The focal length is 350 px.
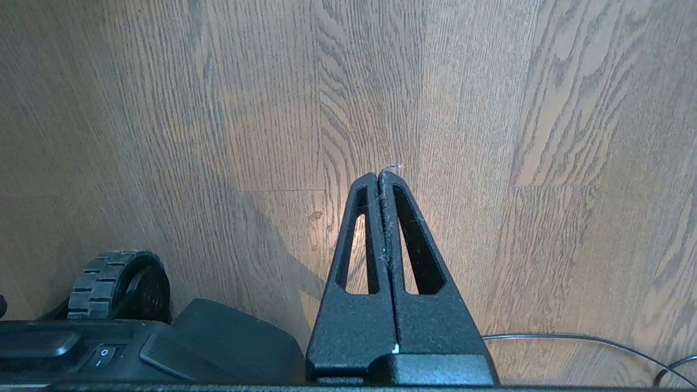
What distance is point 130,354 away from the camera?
32.9 centimetres

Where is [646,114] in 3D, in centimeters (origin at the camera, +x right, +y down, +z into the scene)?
(36.8, -10.4, 43.2)

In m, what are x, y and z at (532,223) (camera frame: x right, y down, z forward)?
(0.257, 0.035, 0.489)

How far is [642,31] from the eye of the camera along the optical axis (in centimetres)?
39.4

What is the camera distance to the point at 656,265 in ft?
1.717

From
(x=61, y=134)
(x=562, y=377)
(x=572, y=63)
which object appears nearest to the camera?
(x=572, y=63)

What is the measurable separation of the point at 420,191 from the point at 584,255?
0.877 feet

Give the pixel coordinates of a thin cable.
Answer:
(572, 336)

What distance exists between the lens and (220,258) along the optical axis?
1.755 feet

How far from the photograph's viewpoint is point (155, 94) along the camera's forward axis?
0.437 meters

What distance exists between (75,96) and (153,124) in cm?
9.7

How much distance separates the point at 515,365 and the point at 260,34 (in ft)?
2.122

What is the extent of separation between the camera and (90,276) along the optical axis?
1.427 ft

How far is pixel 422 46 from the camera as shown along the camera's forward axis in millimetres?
404

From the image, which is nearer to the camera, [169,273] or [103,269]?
[103,269]

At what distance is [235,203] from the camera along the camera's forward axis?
1.628ft

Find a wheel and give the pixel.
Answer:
(116,280)

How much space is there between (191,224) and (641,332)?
738 mm

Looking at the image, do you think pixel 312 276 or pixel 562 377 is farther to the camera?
pixel 562 377
